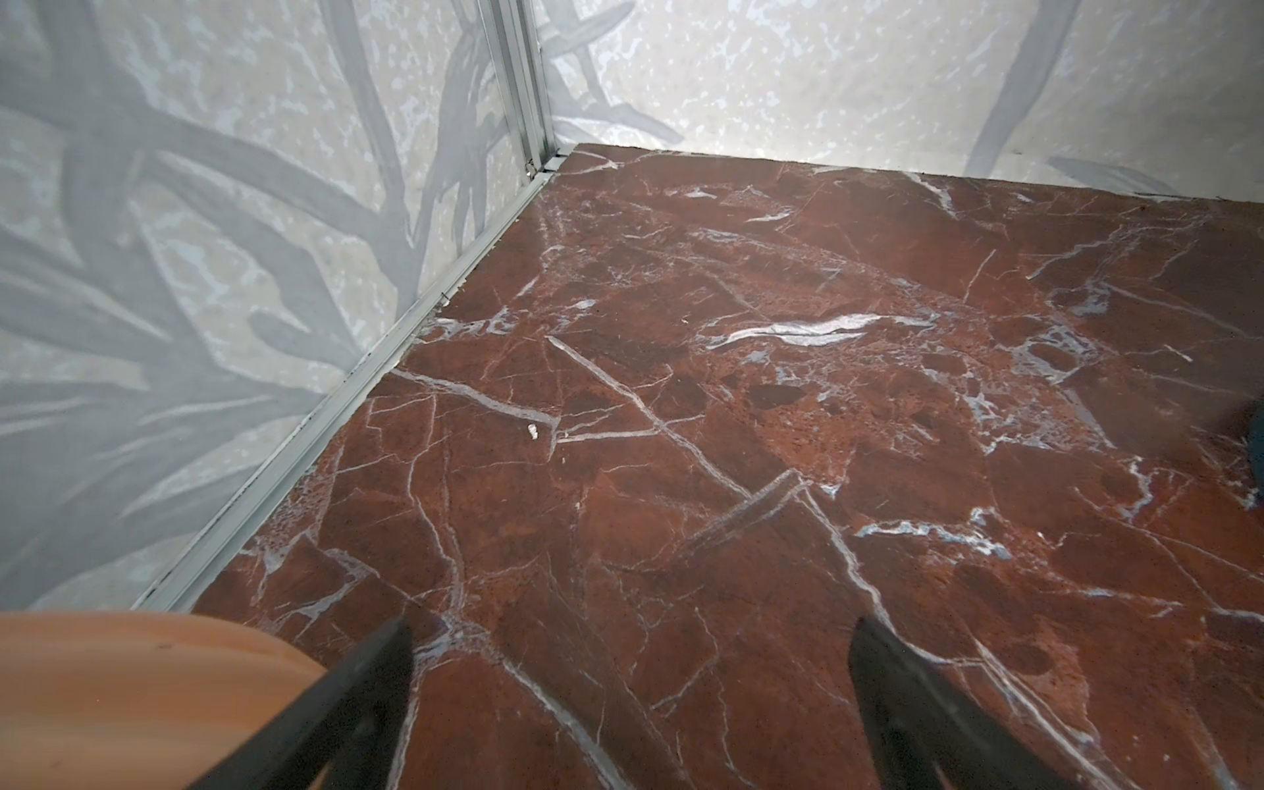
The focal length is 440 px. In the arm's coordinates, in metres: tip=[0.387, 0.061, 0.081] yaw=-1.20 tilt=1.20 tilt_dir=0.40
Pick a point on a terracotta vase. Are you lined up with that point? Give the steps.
Terracotta vase: pixel (137, 692)
Spot straight below the gripper: (641, 711)
Gap right in the image ≈ -0.096 m
Gap up in the image ≈ -0.008 m, ignoring height (the point only appears above the landing spot because of the viewpoint)
Image right, in the arm's axes = (cos(yaw), sin(yaw)) = (cos(-1.20), sin(-1.20)) = (0.362, -0.932)
Image up, in the arm's axes = (-sin(yaw), cos(yaw)) = (0.932, 0.362)
Move = gap right × image right + gap up × image up = -0.096 × (0.362, -0.932) + (-0.008) × (0.932, 0.362) = (-0.042, 0.087) m
Goal = tip + move = (0.387, 0.061) + (-0.042, 0.087) = (0.345, 0.148) m
Length of the move = √((-0.042)² + 0.087²) = 0.097 m
Lined up (within 0.02 m)? 0.097 ≥ 0.02, so no
